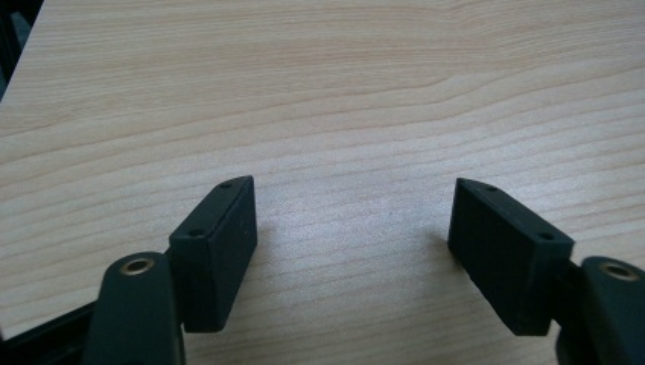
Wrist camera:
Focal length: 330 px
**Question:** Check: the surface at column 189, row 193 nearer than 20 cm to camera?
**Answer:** yes

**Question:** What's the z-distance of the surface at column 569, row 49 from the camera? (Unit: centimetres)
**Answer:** 16.0 cm.

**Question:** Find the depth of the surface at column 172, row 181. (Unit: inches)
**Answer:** That's 4.9 in.

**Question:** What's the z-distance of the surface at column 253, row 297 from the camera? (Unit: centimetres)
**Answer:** About 10.5 cm from the camera.

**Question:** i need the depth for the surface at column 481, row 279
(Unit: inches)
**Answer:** It's roughly 3.2 in from the lens.

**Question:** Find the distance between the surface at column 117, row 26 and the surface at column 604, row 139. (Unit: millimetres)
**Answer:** 233 mm

